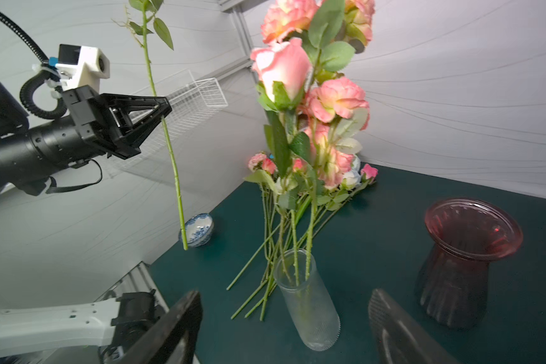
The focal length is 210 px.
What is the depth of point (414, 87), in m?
0.58
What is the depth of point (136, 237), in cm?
72.7
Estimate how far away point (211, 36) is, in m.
0.77
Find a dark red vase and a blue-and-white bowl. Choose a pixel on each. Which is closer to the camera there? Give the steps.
Dark red vase: pixel (463, 260), depth ≈ 28.7 cm
Blue-and-white bowl: pixel (197, 229), depth ≈ 74.3 cm
Compare the depths: 28.7 < 74.3
Closer to the camera: dark red vase
